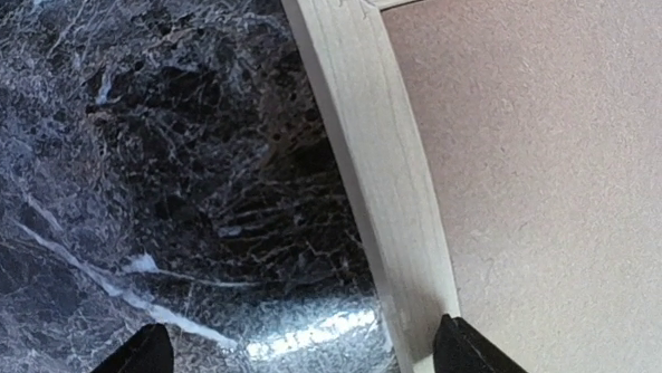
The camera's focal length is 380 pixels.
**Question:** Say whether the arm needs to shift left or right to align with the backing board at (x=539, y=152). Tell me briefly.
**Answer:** The backing board at (x=539, y=152) lies to the gripper's right.

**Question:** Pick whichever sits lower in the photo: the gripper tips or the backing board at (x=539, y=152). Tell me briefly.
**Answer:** The gripper tips are lower in the photo.

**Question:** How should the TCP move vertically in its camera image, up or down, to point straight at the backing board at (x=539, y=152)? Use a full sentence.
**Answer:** To point right at the backing board at (x=539, y=152), the image-frame shift for the gripper is up.

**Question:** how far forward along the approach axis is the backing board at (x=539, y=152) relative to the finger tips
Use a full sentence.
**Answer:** The fingertips would come level with the backing board at (x=539, y=152) after a forward move of 3 centimetres.

